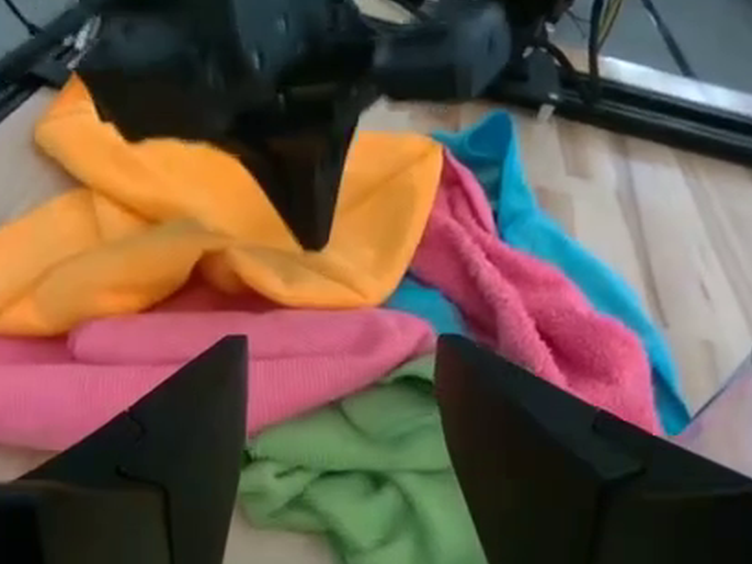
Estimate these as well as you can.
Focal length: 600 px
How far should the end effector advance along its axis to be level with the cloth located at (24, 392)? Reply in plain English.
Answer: 121 millimeters from the fingertips.
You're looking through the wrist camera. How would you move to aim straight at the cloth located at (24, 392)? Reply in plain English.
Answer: It needs 126 millimeters to the left and 89 millimeters down.
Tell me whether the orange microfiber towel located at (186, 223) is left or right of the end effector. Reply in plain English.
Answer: It's left for the orange microfiber towel located at (186, 223).
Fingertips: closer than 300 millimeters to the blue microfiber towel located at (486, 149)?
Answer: No.
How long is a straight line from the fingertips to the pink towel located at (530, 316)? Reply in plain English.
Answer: I'd put it at 230 millimeters.
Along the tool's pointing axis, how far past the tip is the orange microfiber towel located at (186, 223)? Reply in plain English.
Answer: Around 180 millimeters forward.
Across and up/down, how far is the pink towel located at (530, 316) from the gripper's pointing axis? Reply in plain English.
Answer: The alignment correction needed for the pink towel located at (530, 316) in the gripper frame is 112 millimeters to the right and 83 millimeters down.
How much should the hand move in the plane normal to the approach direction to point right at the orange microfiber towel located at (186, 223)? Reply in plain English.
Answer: In gripper coordinates, pointing the fingers straight at the orange microfiber towel located at (186, 223) calls for a shift of 63 millimeters to the left and 31 millimeters down.
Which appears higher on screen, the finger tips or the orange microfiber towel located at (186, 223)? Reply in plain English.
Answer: The orange microfiber towel located at (186, 223) is higher in the 2D image.
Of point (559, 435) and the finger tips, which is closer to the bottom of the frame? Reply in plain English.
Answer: Point (559, 435) is nearer the bottom of the frame than the finger tips.
